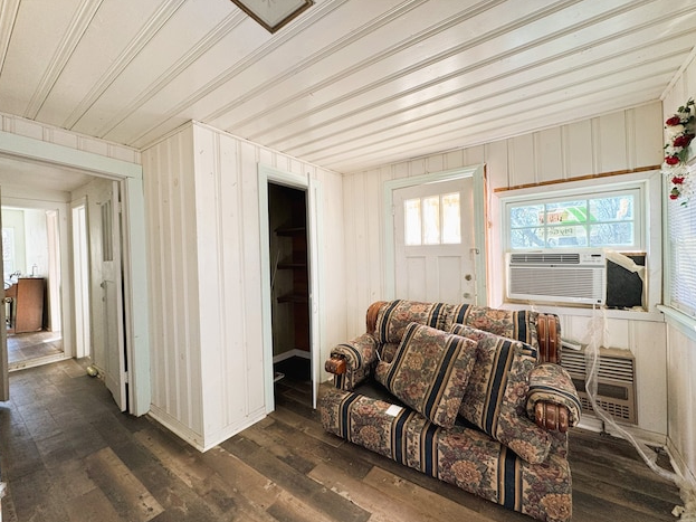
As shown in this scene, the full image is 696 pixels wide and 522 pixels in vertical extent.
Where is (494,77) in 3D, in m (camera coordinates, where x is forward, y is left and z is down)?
(1.67, -0.84, -1.05)

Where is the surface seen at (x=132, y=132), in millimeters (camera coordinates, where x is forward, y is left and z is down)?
(2239, 1644, -980)

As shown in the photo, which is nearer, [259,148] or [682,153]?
[682,153]

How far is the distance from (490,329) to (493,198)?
121 cm

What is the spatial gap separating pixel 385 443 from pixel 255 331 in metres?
1.33

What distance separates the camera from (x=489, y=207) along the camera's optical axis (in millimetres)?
2641

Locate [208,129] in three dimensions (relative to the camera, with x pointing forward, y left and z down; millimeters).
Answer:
(2191, 1043, -985)

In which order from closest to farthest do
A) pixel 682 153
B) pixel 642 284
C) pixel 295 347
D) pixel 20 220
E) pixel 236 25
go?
1. pixel 236 25
2. pixel 682 153
3. pixel 642 284
4. pixel 295 347
5. pixel 20 220

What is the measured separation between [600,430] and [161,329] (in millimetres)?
3537

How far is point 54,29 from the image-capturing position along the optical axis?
1269 millimetres

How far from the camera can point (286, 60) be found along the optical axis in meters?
1.49

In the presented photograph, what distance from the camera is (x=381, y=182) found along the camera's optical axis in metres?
3.25

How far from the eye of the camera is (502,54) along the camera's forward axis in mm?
1471

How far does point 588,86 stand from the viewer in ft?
5.88

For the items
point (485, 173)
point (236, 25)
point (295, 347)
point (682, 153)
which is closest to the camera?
point (236, 25)

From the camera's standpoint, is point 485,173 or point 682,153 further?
point 485,173

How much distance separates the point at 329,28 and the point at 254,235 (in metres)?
1.61

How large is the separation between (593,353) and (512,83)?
2.00 m

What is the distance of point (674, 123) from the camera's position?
5.43ft

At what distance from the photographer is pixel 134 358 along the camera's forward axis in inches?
99.4

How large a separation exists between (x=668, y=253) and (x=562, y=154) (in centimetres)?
99

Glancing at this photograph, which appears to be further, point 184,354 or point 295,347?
point 295,347

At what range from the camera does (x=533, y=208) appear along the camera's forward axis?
8.20 feet
